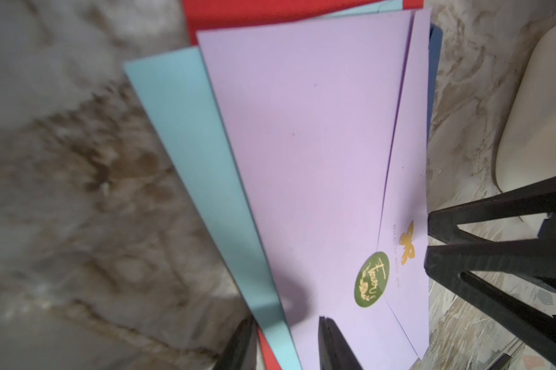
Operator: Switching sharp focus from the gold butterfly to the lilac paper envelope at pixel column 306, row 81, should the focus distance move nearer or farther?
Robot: nearer
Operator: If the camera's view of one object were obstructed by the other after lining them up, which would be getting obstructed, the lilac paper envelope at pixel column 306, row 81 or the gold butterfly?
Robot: the gold butterfly
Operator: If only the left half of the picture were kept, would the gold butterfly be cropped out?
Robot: yes
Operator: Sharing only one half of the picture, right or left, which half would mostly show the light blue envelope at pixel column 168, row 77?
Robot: left
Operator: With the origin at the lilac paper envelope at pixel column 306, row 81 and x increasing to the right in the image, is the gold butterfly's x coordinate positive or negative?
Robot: positive
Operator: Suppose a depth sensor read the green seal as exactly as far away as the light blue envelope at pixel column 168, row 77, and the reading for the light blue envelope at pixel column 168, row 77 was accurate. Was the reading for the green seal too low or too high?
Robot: too low
